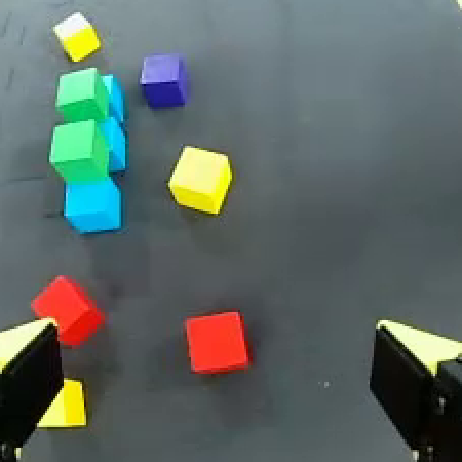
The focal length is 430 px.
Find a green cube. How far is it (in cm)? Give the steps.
Pixel: (79, 150)
Edges: (79, 122), (79, 181)
Size in pixels = 181 - 122 = 59 px
True size ~ 3.9 cm
Distance = focal length * true size / size in pixels = 430 * 3.9 / 59 = 28.4 cm
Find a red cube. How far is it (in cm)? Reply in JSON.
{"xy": [216, 339], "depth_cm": 22.5}
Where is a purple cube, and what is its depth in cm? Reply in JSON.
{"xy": [165, 68], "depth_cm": 33.2}
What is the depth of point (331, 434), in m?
0.211
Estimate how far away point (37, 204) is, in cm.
32.1
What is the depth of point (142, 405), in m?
0.235
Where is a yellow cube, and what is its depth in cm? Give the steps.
Pixel: (202, 179)
Edges: (191, 208), (209, 153)
Size in pixels = sqrt((209 - 191)**2 + (208 - 153)**2) = 58 px
True size ~ 3.8 cm
Distance = focal length * true size / size in pixels = 430 * 3.8 / 58 = 28.2 cm
